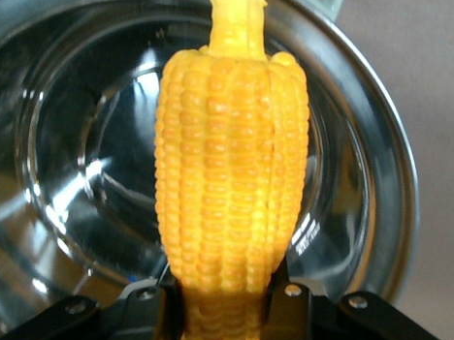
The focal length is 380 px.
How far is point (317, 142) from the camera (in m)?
0.25
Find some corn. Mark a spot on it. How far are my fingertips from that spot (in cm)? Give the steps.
Where the fingertips would meet: at (229, 259), depth: about 16.4 cm
Corn: at (231, 123), depth: about 10.8 cm
Ahead = object depth - fingertip depth = 10.8 - 16.4 = -5.6 cm
Right of the fingertips: about 0.4 cm
Down from the fingertips: about -5.9 cm
Total distance = sqrt(ahead^2 + right^2 + down^2) = sqrt((-5.6)^2 + 0.4^2 + (-5.9)^2) = 8.1 cm
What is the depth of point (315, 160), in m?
0.25
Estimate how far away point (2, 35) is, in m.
0.16
